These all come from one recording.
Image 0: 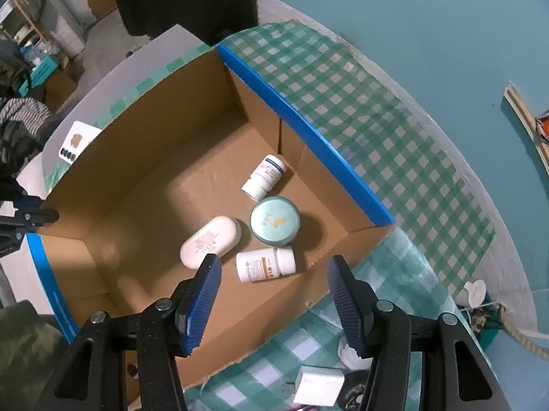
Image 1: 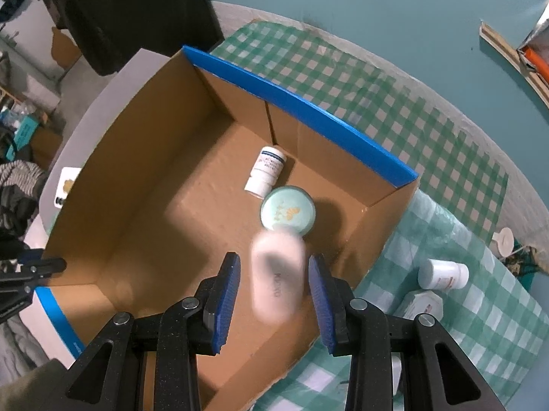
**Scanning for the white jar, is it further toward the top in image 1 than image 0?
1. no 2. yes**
2.

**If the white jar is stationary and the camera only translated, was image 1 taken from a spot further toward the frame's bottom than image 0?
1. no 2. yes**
2.

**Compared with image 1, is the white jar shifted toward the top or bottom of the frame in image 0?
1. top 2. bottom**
2.

